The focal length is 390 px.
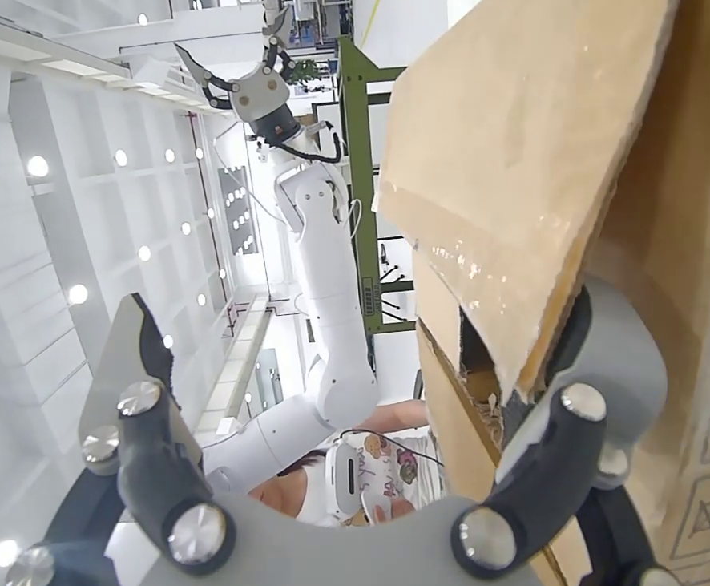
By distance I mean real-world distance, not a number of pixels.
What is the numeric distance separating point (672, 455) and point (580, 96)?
0.298 ft

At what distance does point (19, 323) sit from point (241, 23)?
4941 mm

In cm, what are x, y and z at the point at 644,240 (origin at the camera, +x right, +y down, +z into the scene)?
(7.1, -1.3, 9.0)

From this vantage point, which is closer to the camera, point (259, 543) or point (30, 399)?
point (259, 543)

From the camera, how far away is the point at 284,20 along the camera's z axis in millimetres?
427

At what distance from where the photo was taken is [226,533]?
56mm

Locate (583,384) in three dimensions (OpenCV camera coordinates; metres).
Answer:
(0.046, 0.018, 0.076)

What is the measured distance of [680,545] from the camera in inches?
3.98

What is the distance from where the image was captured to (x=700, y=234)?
75mm

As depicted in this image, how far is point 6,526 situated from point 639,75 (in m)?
5.761

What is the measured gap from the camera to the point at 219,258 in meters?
7.609

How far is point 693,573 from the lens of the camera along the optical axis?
0.107m

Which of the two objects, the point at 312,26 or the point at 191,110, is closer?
the point at 312,26

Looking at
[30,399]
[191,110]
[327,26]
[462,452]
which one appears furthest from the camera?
[191,110]

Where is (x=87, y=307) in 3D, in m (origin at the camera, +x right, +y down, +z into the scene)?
(-3.734, 0.204, 5.239)

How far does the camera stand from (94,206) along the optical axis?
5193 mm

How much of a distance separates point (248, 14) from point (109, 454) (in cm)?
676.2

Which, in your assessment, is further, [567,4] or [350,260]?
[350,260]

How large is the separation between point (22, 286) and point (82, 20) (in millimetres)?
3584

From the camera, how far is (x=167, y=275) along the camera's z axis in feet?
21.415

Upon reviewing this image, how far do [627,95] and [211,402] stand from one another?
7558 mm

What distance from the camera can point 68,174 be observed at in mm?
4874

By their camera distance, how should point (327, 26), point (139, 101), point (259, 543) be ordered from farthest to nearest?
point (139, 101)
point (327, 26)
point (259, 543)
